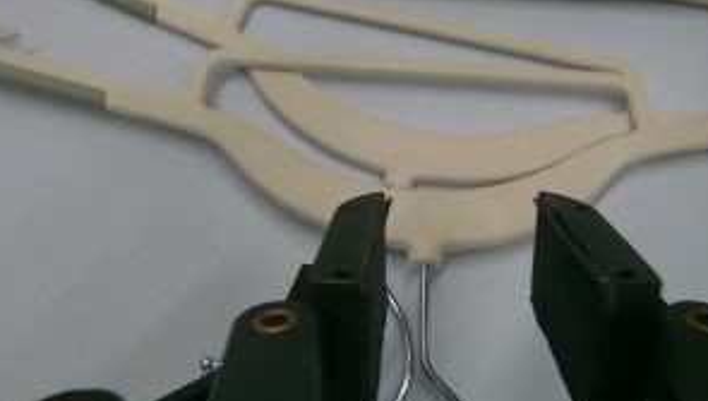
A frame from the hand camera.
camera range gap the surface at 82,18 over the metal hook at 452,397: 7.2 cm.
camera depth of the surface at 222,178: 16.4 cm.
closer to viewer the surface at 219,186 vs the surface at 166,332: The surface at 166,332.
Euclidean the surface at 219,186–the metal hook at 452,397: 9.1 cm.
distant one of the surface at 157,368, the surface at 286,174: The surface at 286,174.
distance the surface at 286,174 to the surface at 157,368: 6.4 cm.
